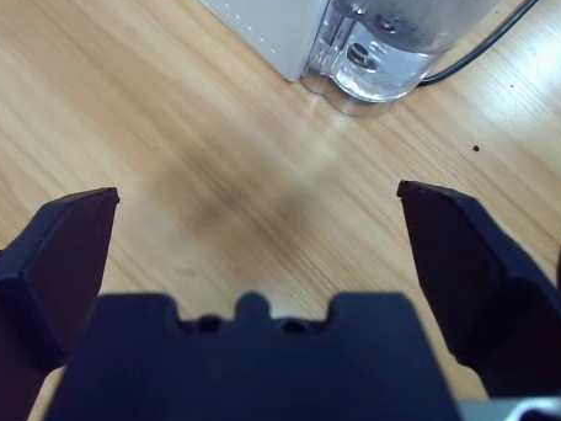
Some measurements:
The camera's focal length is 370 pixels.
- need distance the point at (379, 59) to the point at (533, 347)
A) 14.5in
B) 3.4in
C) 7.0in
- C) 7.0in
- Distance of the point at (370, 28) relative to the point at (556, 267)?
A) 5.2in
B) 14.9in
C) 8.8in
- C) 8.8in
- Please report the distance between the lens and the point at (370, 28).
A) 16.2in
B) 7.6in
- B) 7.6in
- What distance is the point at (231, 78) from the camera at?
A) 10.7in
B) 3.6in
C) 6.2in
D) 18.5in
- A) 10.7in
